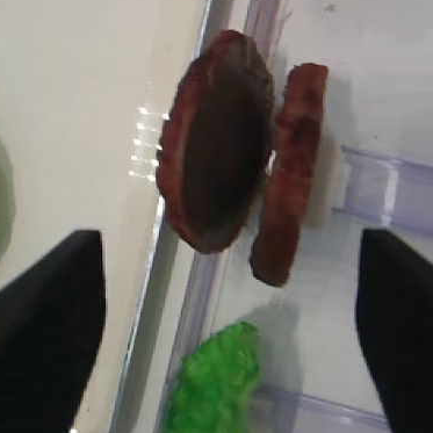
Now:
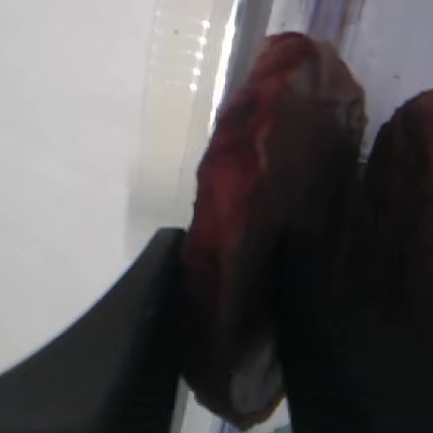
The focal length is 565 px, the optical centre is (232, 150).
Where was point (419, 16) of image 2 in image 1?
[312, 41]
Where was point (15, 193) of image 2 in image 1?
[60, 147]
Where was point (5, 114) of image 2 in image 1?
[58, 96]
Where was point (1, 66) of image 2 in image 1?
[59, 66]
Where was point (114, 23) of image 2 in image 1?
[130, 42]
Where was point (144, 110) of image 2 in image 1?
[145, 95]
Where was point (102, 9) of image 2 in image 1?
[124, 33]
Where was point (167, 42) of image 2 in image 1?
[162, 53]
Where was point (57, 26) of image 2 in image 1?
[96, 43]
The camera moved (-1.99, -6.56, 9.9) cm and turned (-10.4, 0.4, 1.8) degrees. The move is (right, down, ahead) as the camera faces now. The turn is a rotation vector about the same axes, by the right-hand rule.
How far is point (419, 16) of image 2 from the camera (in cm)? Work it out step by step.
Match in image 1: (312, 41)
Lens distortion: small
With the camera's turn undone = (312, 41) rotated by (10.4, -0.4, -1.8) degrees = (307, -73)
Disparity in x = 307 - 419 = -112 px
Pixels from centre = 307 - 232 = 75 px
Depth = (focal length × move right - pixels from centre × move ahead) / disparity = (565 × (-1.99) - 75 × 9.9) / (-112) = (-1124.35 - 742.5) / (-112) = -1866.85 / (-112) = 16.7 cm
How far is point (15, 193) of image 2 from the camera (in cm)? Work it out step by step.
Match in image 1: (60, 147)
Lens distortion: small
With the camera's turn undone = (60, 147) rotated by (10.4, -0.4, -1.8) degrees = (51, 49)
Disparity in y = 49 - 193 = -144 px
Pixels from centre = 49 - 150 = -101 px
Depth = (focal length × move down - pixels from centre × move ahead) / disparity = (565 × (-6.56) - (-101) × 9.9) / (-144) = (-3706.4 - (-999.9)) / (-144) = -2706.5 / (-144) = 18.8 cm
